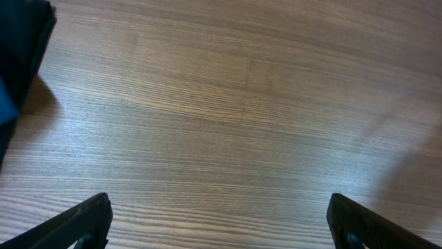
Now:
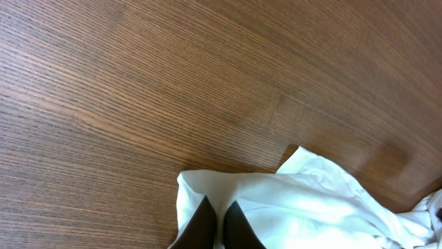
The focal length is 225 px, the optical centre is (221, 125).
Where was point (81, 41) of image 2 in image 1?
[119, 59]
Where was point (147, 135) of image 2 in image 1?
[165, 102]
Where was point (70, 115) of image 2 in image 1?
[120, 98]
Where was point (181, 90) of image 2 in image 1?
[180, 72]
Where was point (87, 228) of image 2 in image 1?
[141, 162]
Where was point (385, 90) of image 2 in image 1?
[343, 38]
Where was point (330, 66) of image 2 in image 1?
[285, 33]
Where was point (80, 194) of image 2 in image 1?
[133, 142]
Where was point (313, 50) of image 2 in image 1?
[267, 26]
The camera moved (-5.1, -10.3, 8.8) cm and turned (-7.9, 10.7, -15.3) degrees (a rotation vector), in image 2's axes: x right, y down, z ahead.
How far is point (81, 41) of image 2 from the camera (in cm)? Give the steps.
Same point in image 1: (119, 59)
Lens distortion: small
Corrected for the turn = (119, 59) rotated by (7.9, -10.7, 15.3) degrees = (85, -21)
Shift in y = -21 - 41 = -62 px
Pixels from centre = -21 - 125 = -146 px
Depth = (focal length * move down - pixels from centre * move ahead) / shift = (225 * (-10.3) - (-146) * 8.8) / (-62) = (-2317.5 - (-1284.8)) / (-62) = -1032.7 / (-62) = 16.7 cm
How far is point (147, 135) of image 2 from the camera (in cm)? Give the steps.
Same point in image 1: (165, 102)
Lens distortion: small
Corrected for the turn = (165, 102) rotated by (7.9, -10.7, 15.3) degrees = (129, 46)
Shift in y = 46 - 135 = -89 px
Pixels from centre = 46 - 125 = -79 px
Depth = (focal length * move down - pixels from centre * move ahead) / shift = (225 * (-10.3) - (-79) * 8.8) / (-89) = (-2317.5 - (-695.2)) / (-89) = -1622.3 / (-89) = 18.2 cm
